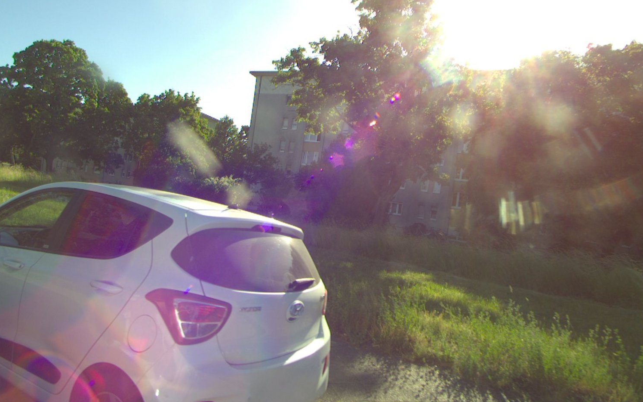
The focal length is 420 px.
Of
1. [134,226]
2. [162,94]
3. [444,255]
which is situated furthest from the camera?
[162,94]

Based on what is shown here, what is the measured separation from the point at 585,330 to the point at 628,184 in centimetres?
2352

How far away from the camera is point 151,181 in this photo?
2202 inches

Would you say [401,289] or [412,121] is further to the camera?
[412,121]

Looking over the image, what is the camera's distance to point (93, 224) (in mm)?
2472

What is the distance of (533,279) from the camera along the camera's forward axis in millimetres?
11781

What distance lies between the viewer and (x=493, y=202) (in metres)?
26.1

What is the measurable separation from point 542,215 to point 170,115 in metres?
42.3

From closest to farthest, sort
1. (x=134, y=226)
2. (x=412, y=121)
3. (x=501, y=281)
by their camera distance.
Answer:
(x=134, y=226) → (x=501, y=281) → (x=412, y=121)

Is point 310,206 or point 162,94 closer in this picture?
point 310,206

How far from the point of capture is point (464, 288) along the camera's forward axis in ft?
33.8

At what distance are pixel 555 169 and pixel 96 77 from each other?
47605 millimetres

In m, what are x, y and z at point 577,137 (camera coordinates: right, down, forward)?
(12.12, -2.92, 21.23)

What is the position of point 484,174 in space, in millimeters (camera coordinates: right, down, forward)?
(10537, -1644, 28591)

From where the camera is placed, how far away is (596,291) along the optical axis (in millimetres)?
10957

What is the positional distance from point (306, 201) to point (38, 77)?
3446 cm

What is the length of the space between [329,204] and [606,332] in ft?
78.8

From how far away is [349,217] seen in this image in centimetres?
3241

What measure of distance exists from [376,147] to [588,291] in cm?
947

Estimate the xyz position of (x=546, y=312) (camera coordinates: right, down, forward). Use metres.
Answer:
(4.02, 1.93, 8.00)

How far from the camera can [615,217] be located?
23.2 meters

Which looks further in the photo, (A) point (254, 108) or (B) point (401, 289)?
(A) point (254, 108)

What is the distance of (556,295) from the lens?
36.6 feet
